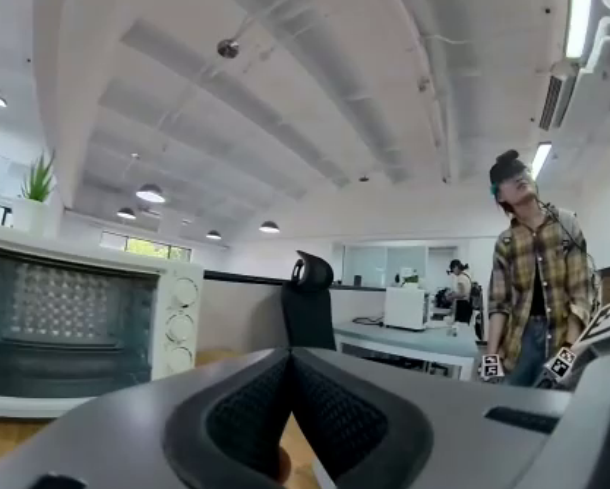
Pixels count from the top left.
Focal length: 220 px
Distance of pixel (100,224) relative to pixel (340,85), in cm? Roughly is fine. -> 657 cm
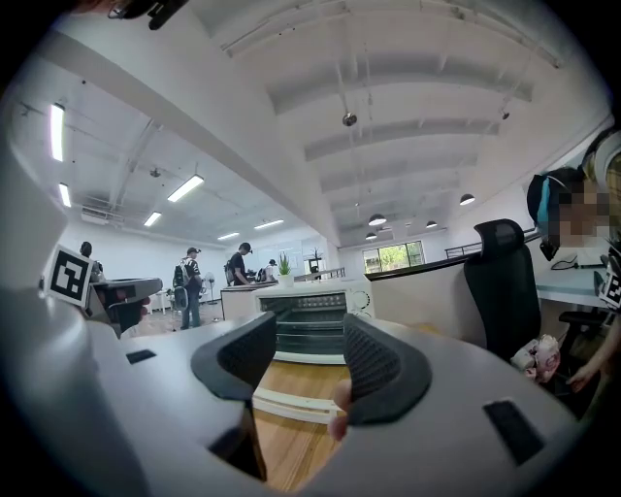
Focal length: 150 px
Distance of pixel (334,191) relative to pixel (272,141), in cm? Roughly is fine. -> 306 cm
